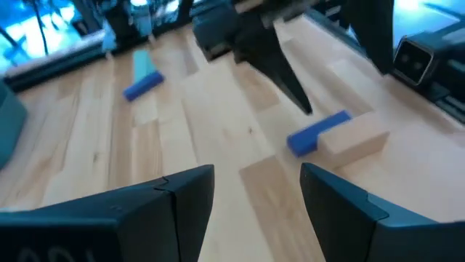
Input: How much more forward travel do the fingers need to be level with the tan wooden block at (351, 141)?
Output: 12.2 cm
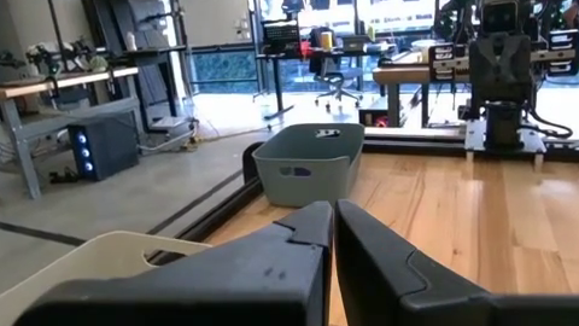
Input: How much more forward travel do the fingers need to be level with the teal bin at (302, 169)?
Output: 39.3 cm
